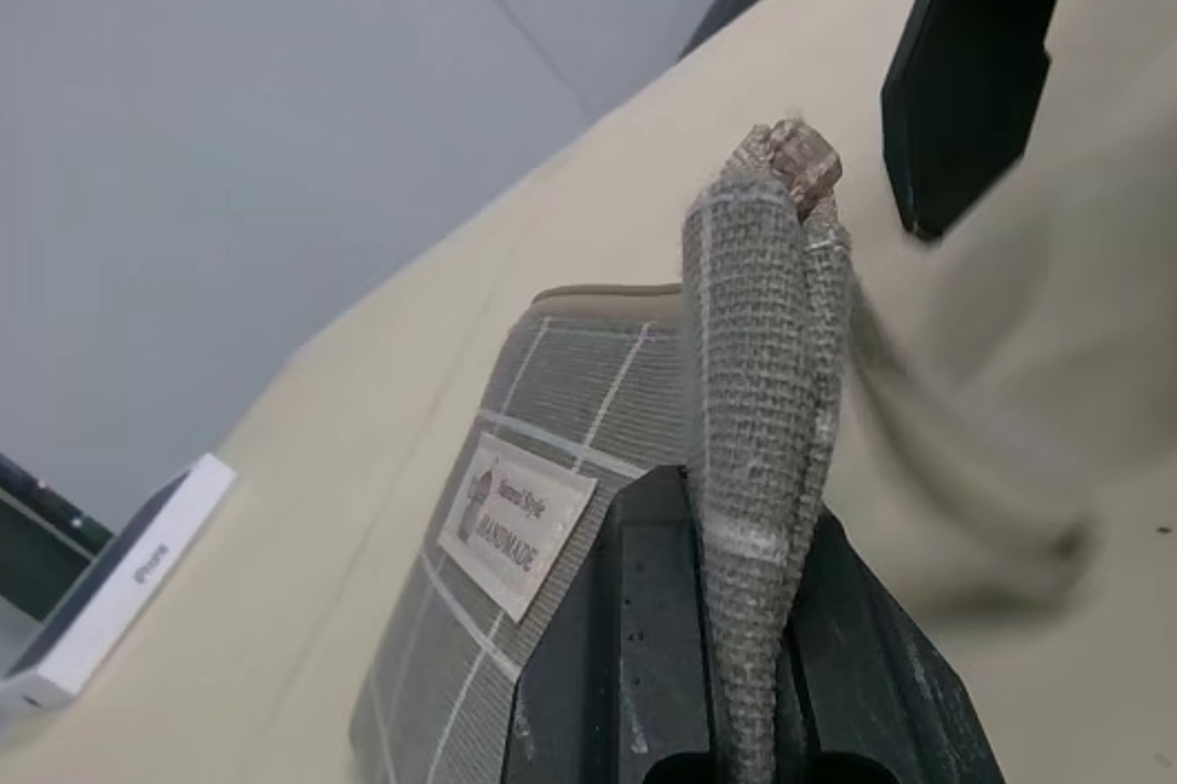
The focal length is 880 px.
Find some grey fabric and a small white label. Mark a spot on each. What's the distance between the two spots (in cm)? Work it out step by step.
Grey fabric: pixel (763, 273), depth ≈ 7.2 cm
Small white label: pixel (517, 506), depth ≈ 17.1 cm
Offset in the image plane ≈ 4.3 cm
Depth offset = 17.1 − 7.2 = 9.9 cm
Distance = √(offset in the image plane² + depth offset²) = √(4.3² + 9.9²) = 10.8 cm
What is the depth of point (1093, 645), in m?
0.125
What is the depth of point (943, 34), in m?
0.163
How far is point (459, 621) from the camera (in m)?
0.181
